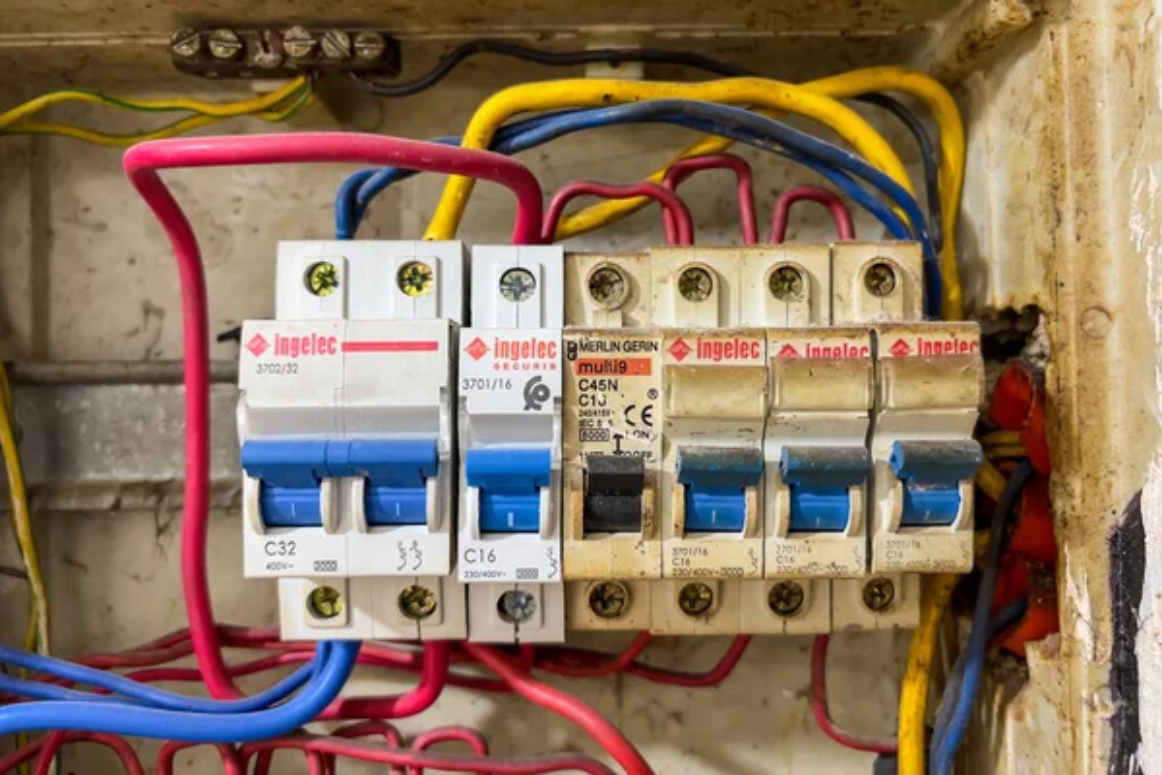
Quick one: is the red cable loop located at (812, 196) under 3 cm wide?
yes
